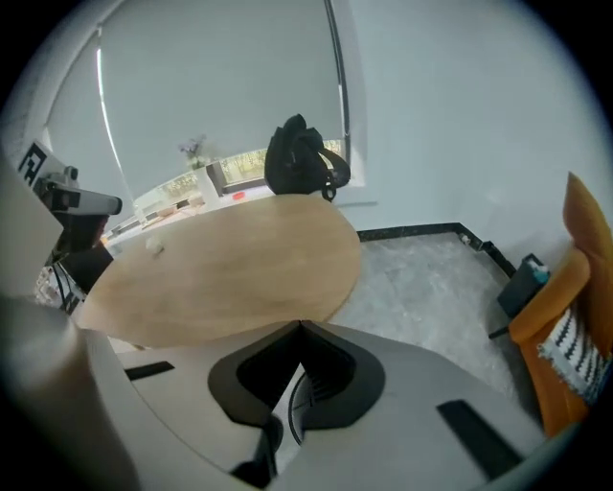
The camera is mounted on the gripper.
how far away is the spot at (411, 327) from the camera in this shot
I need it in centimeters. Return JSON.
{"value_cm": 48.3}
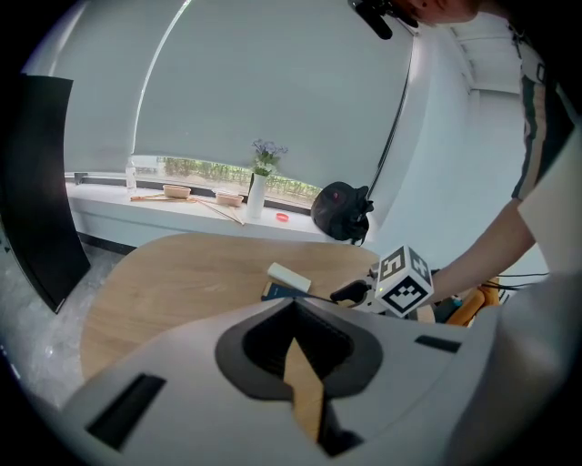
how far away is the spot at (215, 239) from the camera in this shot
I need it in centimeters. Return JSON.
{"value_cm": 38.8}
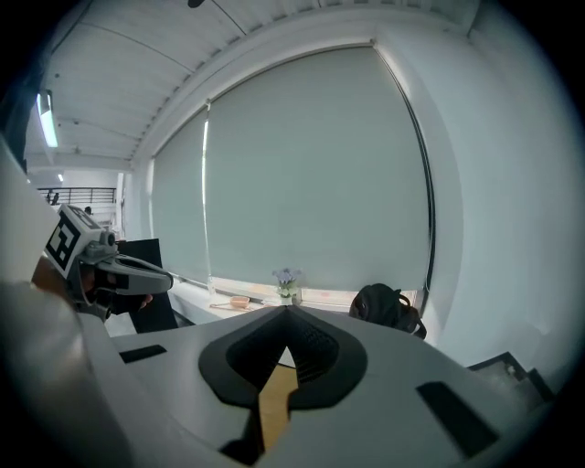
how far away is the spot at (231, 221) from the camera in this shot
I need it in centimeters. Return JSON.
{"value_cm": 106.1}
